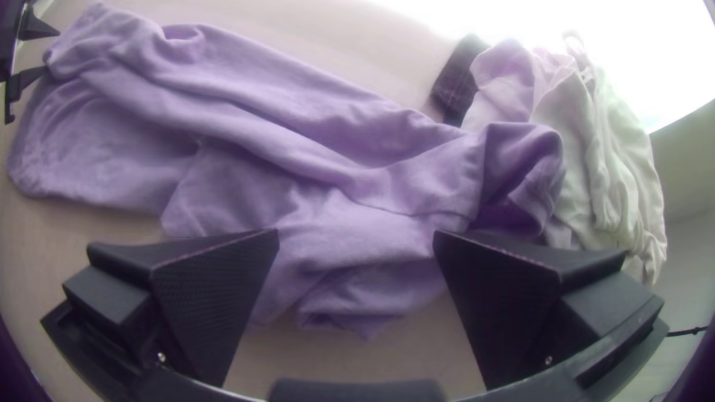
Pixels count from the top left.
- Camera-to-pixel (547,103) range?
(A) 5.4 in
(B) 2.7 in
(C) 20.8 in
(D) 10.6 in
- A
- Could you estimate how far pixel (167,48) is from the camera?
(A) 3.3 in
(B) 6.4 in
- B
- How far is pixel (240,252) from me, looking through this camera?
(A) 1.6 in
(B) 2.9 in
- B
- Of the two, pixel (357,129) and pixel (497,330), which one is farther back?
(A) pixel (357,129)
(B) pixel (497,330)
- A
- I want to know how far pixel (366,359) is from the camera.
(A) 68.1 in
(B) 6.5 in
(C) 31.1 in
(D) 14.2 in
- B
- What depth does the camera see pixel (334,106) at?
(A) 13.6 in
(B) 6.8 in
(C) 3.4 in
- B
